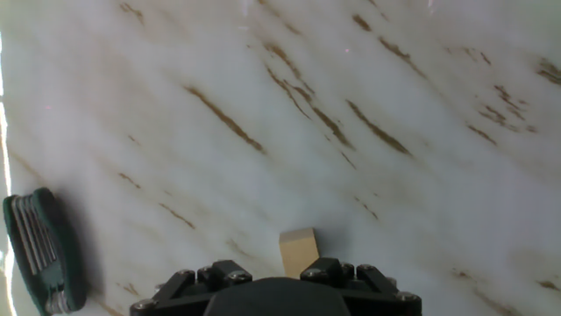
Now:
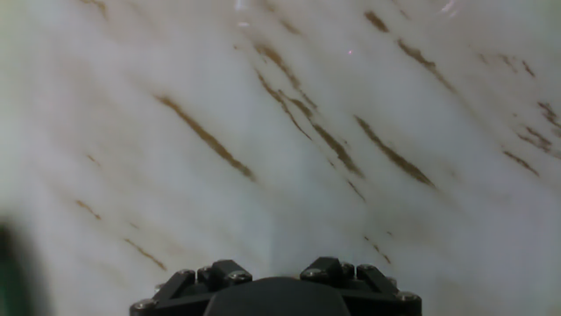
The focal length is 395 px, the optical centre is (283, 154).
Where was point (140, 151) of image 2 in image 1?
[172, 131]
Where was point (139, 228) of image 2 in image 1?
[172, 195]
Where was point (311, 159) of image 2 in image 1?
[311, 135]
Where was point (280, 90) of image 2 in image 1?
[284, 80]
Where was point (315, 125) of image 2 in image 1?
[314, 108]
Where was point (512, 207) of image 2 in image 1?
[475, 171]
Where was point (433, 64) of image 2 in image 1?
[408, 56]
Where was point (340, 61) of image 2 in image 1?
[333, 55]
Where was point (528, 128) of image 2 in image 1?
[487, 107]
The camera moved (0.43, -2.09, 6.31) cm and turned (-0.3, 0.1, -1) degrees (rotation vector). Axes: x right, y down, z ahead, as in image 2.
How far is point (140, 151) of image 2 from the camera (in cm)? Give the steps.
Match in image 1: (172, 131)
Lens distortion: small
Corrected for the turn = (172, 131) rotated by (0.3, -0.1, 1) degrees = (172, 127)
Parallax in x = 172 - 140 = 32 px
Pixels from centre = 172 - 283 = -111 px
Depth = (focal length · move right - pixels from centre · move ahead) / parallax = (395 · 0.43 - (-111) · 6.31) / 32 = (169.85 - (-700.41)) / 32 = 870.26 / 32 = 27.2 cm
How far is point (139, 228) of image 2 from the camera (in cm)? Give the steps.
Match in image 1: (172, 195)
Lens distortion: small
Corrected for the turn = (172, 195) rotated by (0.3, -0.1, 1) degrees = (171, 191)
Parallax in y = 191 - 228 = -37 px
Pixels from centre = 191 - 154 = 37 px
Depth = (focal length · move down - pixels from centre · move ahead) / parallax = (395 · (-2.09) - 37 · 6.31) / (-37) = (-825.55 - 233.47) / (-37) = -1059.02 / (-37) = 28.6 cm
